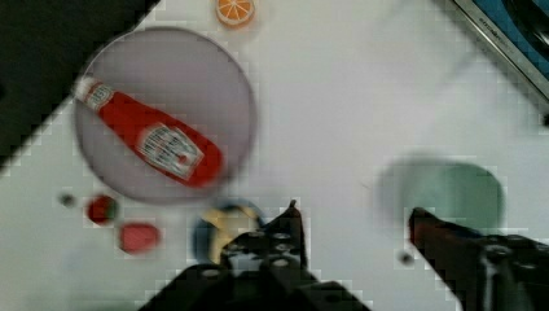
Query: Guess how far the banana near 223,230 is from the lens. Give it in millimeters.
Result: It's 543mm away.
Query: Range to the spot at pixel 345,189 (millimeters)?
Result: Around 585mm.
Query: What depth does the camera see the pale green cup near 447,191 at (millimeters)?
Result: About 585mm from the camera.
